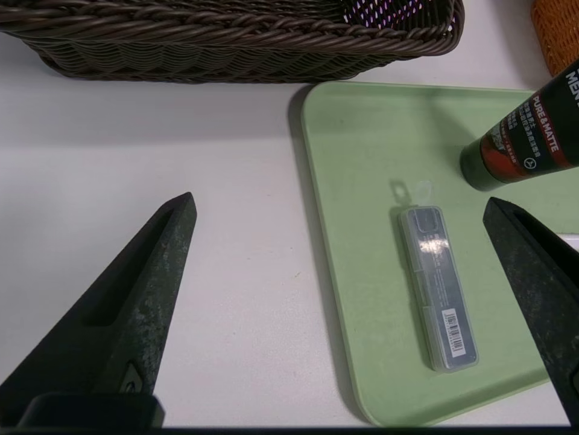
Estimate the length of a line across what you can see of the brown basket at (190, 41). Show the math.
Real size ≈ 24.6 cm
Opposite edges: (23, 41), (458, 41)
Size in pixels = 458 − 23 = 435 px
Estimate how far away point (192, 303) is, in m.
0.248
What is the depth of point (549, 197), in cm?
38.6
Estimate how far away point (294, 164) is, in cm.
30.0
